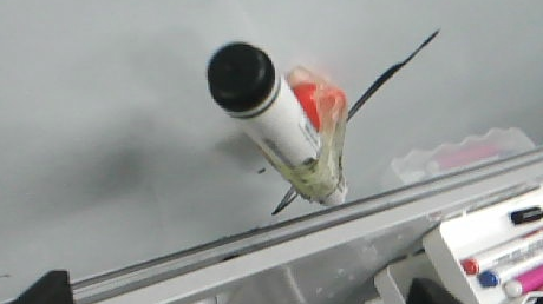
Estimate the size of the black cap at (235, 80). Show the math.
Physical size ≈ 1.4 cm
Edge pixels: (215, 101), (264, 52)
Size in pixels = √((264 − 215)² + (101 − 52)²) = 69 px
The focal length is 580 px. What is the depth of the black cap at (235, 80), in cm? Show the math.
Distance from the camera = focal length × physical size / size in pixels = 580 × 1.4 / 69 = 11.8 cm
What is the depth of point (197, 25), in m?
0.14
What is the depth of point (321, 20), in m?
0.16
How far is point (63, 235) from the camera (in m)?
0.20
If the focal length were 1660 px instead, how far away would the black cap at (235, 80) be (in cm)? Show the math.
Distance from the camera = focal length × physical size / size in pixels = 1660 × 1.4 / 69 = 33.7 cm
